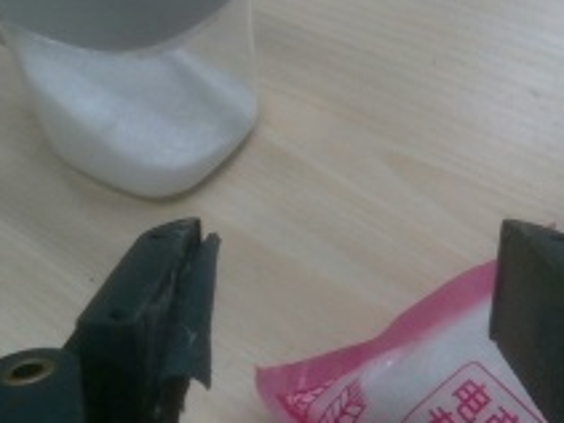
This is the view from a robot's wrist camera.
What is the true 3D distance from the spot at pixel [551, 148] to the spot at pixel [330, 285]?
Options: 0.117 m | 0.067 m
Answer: 0.117 m
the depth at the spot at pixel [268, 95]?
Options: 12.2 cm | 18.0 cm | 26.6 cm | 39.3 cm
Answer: 26.6 cm
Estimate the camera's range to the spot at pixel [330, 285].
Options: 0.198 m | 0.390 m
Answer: 0.198 m
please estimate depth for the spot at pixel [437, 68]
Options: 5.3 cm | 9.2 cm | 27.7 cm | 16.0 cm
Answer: 27.7 cm
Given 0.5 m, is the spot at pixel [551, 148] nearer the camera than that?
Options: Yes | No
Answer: Yes
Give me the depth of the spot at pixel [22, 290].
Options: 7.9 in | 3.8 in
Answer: 7.9 in
